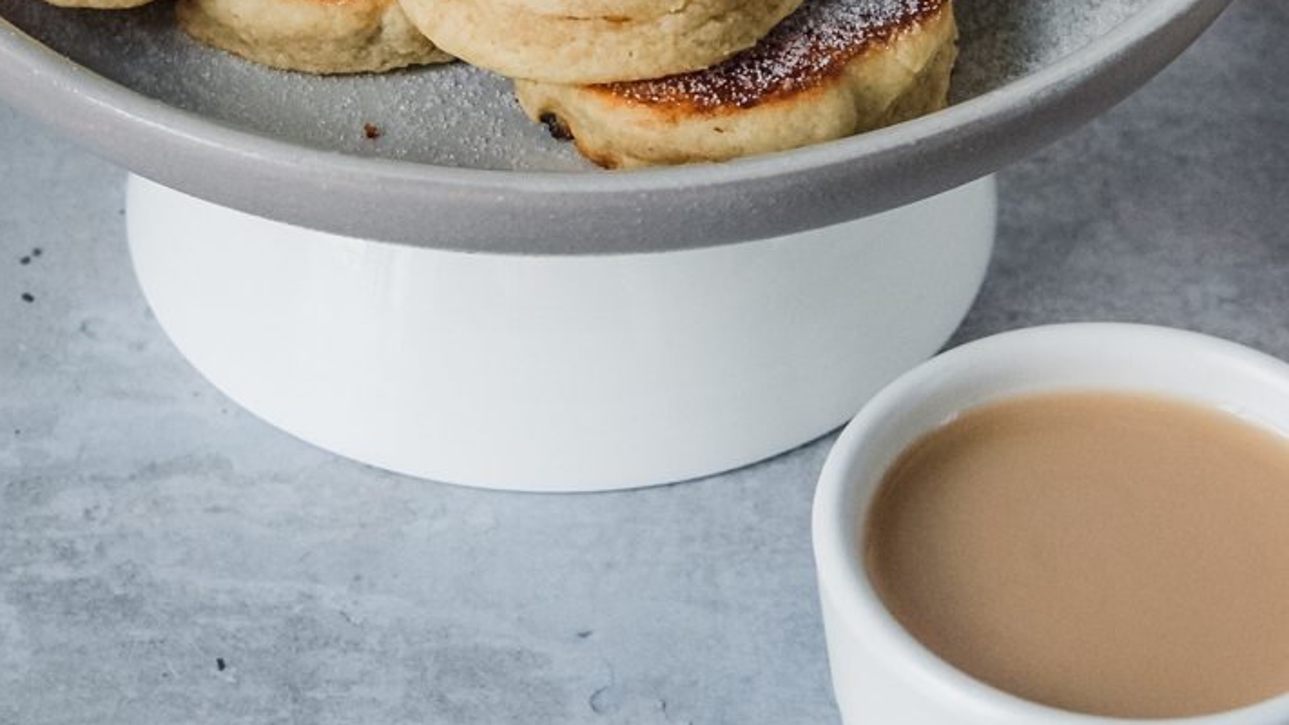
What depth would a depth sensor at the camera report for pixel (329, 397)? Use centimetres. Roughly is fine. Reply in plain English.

The photo places pixel (329, 397) at a depth of 64 centimetres.

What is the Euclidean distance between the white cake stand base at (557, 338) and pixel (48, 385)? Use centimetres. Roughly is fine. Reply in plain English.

From the white cake stand base at (557, 338) to pixel (48, 385) it is 9 centimetres.

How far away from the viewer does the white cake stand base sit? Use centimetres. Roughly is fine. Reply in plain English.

The white cake stand base is at a depth of 63 centimetres.

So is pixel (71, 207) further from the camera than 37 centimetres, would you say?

Yes

